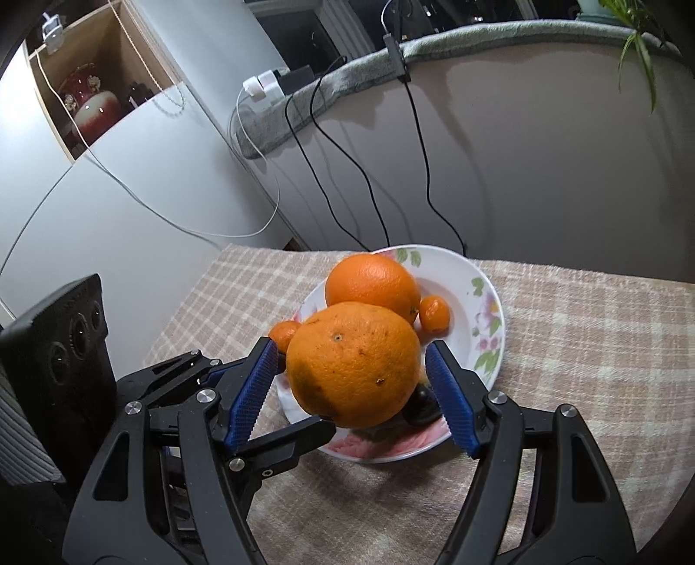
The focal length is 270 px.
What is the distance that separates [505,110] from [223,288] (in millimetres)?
498

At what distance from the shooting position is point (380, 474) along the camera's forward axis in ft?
0.468

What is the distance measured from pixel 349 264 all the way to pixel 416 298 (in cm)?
5.5

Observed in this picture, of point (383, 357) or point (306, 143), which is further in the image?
point (306, 143)

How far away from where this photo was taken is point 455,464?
12.7 cm

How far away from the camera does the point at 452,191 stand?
378mm

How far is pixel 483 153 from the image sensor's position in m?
0.300

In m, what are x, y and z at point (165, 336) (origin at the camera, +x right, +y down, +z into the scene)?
(-0.369, 0.123, 0.431)

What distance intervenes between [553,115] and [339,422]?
14.33 inches

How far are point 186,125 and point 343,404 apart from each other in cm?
62.2

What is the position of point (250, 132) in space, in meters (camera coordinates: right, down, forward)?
(-0.204, -0.290, 0.465)

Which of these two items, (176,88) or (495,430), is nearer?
(495,430)

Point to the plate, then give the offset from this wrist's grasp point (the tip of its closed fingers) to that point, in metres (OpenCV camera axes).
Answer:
(491, 300), offset (0.093, -0.019, 0.031)

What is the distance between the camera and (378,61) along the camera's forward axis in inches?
10.16

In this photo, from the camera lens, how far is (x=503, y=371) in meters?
0.153

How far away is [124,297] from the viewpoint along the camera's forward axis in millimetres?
389

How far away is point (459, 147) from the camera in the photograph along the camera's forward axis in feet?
1.030

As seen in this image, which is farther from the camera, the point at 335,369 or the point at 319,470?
the point at 319,470
